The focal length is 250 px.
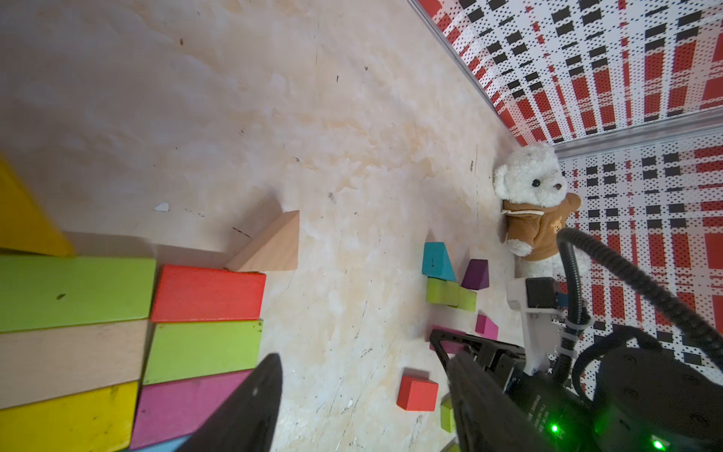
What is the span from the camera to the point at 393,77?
1.026 feet

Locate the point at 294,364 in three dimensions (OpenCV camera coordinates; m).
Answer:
(-0.058, 0.108, 0.208)

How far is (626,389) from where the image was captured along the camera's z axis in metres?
0.161

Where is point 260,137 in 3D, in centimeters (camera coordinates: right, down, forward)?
(-8.1, -6.2, 19.8)

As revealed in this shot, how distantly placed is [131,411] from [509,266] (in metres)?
0.610

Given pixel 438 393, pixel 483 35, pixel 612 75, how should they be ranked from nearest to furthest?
1. pixel 438 393
2. pixel 483 35
3. pixel 612 75

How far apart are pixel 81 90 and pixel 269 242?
121mm

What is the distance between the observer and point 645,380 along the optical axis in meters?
0.162

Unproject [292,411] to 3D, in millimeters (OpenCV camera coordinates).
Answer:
(-59, 142, 205)

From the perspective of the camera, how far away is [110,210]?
0.139 meters

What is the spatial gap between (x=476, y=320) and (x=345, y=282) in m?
0.302

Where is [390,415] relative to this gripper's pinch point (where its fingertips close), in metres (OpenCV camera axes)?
(0.028, 0.150, 0.187)

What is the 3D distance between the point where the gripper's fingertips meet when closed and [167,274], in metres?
0.124

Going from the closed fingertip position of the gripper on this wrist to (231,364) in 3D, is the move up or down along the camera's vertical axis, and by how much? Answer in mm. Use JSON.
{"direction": "down", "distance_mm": 34}

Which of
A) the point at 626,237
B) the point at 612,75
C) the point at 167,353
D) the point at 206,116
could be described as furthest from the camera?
the point at 626,237

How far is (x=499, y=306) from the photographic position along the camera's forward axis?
0.511 m

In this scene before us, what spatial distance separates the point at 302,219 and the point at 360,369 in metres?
0.154

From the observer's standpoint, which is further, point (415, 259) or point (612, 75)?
point (612, 75)

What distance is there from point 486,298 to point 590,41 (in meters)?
0.460

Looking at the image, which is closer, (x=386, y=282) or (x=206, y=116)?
(x=206, y=116)

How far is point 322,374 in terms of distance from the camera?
22.6cm

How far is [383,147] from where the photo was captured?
0.296 metres

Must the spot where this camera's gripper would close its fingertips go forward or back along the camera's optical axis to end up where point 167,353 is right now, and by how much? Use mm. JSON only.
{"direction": "forward", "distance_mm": 46}

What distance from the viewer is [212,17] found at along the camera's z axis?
17.8cm

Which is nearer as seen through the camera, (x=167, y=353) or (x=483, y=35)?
(x=167, y=353)

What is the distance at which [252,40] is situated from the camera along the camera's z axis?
197mm

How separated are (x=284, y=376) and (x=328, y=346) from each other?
0.044 meters
